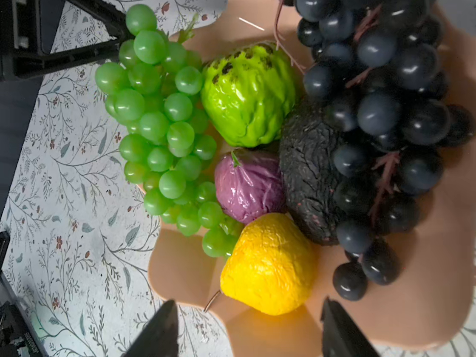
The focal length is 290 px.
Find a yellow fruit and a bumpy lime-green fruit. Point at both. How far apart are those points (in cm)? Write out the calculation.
Yellow fruit: pixel (270, 269), depth ≈ 15.7 cm
Bumpy lime-green fruit: pixel (247, 92), depth ≈ 17.3 cm
Gap in the image plane ≈ 9.5 cm
Depth gap = 17.3 - 15.7 = 1.6 cm
Straight-line distance = √(gap in the image plane² + depth gap²) = √(9.5² + 1.6²) = 9.6 cm
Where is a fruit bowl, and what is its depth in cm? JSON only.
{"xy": [412, 313], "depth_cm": 12.5}
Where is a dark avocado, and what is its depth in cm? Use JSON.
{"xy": [310, 140], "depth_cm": 16.7}
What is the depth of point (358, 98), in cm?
13.7
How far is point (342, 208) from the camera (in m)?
0.15
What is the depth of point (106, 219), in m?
0.37
